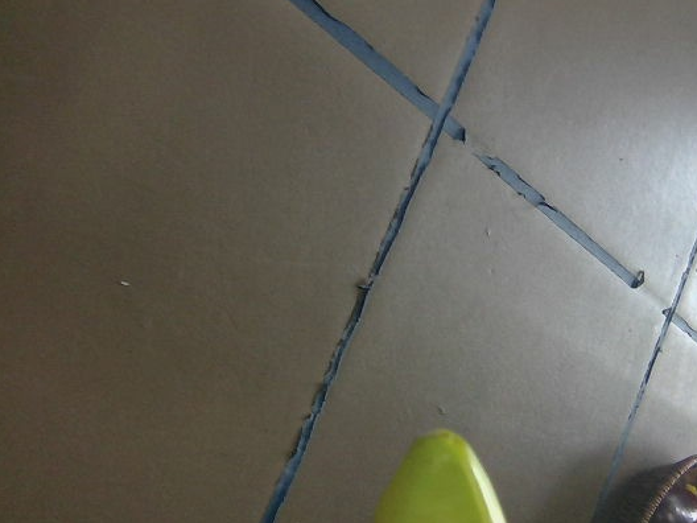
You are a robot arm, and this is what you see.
Comparing how far the spot at column 78, row 510 and the spot at column 551, row 209 are from the camera, the farther is the spot at column 551, row 209.
Measured from the camera, the spot at column 481, row 490 is 140mm away.
Looking at the spot at column 306, row 400 and the spot at column 396, row 441, the camera sits closer to the spot at column 306, row 400.
Between the spot at column 78, row 510 and the spot at column 481, row 490, the distance is 215mm.
Relative to the camera, the spot at column 493, row 89 sits at a depth of 385mm.
